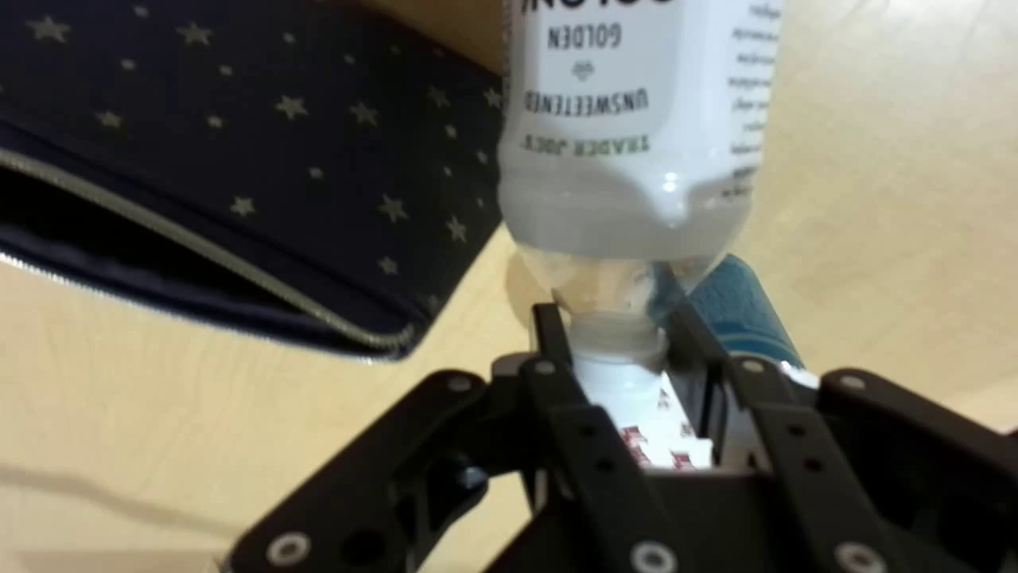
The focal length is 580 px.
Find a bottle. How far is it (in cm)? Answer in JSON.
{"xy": [638, 76], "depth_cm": 11.7}
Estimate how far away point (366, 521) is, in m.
0.085
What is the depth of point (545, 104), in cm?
12.3
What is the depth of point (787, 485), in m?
0.087
